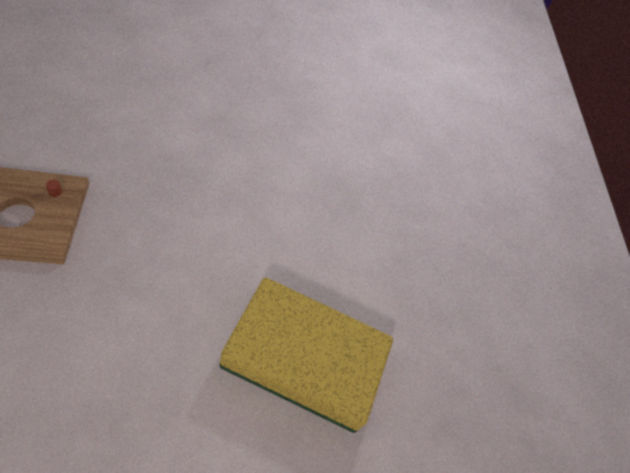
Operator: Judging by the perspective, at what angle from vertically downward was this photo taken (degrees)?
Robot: Roughly 37°.
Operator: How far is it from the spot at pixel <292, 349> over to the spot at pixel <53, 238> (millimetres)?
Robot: Roughly 190 mm.
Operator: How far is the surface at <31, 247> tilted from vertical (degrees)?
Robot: Roughly 90°.
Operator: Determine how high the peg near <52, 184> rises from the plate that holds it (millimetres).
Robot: Roughly 9 mm.
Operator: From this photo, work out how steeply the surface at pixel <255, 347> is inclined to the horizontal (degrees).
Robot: Roughly 0°.
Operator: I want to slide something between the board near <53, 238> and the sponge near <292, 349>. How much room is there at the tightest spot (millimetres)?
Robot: Roughly 133 mm.
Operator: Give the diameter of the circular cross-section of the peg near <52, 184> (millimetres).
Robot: Roughly 10 mm.
